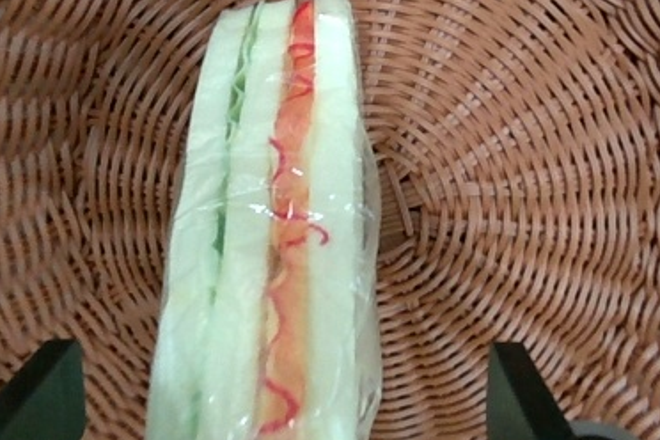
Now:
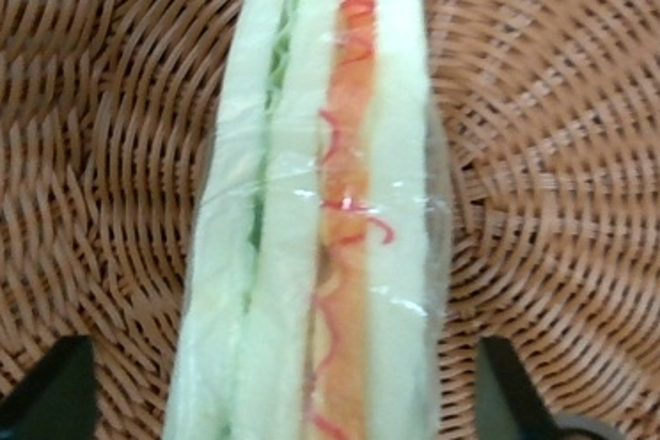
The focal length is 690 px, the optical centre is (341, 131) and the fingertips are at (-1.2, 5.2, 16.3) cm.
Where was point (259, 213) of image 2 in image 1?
[222, 224]
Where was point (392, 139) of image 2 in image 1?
[327, 160]
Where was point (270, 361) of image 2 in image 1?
[229, 338]
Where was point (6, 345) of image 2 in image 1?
[14, 348]
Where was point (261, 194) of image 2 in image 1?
[223, 208]
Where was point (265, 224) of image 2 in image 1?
[226, 233]
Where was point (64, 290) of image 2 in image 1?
[63, 299]
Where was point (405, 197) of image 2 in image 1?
[338, 207]
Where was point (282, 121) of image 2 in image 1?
[239, 149]
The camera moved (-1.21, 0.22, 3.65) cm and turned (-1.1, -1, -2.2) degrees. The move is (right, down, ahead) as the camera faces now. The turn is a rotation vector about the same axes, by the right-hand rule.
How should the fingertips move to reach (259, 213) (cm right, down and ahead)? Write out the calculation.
Match in image 1: (222, 224)
Lens distortion: small
Without the rotation = (222, 224) rotated by (1.1, 1, 2.2) degrees = (231, 206)
Parallax in x = 231 − 259 = -28 px
Pixels from centre = 231 − 341 = -110 px
Depth = (focal length × move right − pixels from centre × move ahead) / parallax = (690 × (-1.21) − (-110) × 3.65) / (-28) = (-834.9 − (-401.5)) / (-28) = -433.4 / (-28) = 15.5 cm
Right of the camera = (x − centre x) × depth / focal length = (259 − 341) × 15.5 / 690 = -1.8 cm
Down from the camera = (y − centre y) × depth / focal length = (213 − 131) × 15.5 / 690 = 1.8 cm
Offset = (right, down, depth) − fingertips = (-1.8, 1.8, 15.5) − (-1.2, 5.2, 16.3) = (-0.6, -3.4, -0.8) cm
Between the fingers? no
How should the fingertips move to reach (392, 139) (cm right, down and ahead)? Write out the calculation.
Match in image 1: (327, 160)
Lens distortion: small
Without the rotation = (327, 160) rotated by (1.1, 1, 2.2) degrees = (338, 146)
Parallax in x = 338 − 392 = -54 px
Pixels from centre = 338 − 341 = -3 px
Depth = (focal length × move right − pixels from centre × move ahead) / parallax = (690 × (-1.21) − (-3) × 3.65) / (-54) = (-834.9 − (-10.95)) / (-54) = -823.95 / (-54) = 15.3 cm
Right of the camera = (x − centre x) × depth / focal length = (392 − 341) × 15.3 / 690 = 1.1 cm
Down from the camera = (y − centre y) × depth / focal length = (139 − 131) × 15.3 / 690 = 0.2 cm
Offset = (right, down, depth) − fingertips = (1.1, 0.2, 15.3) − (-1.2, 5.2, 16.3) = (2.3, -5.0, -1.0) cm
Between the fingers? no
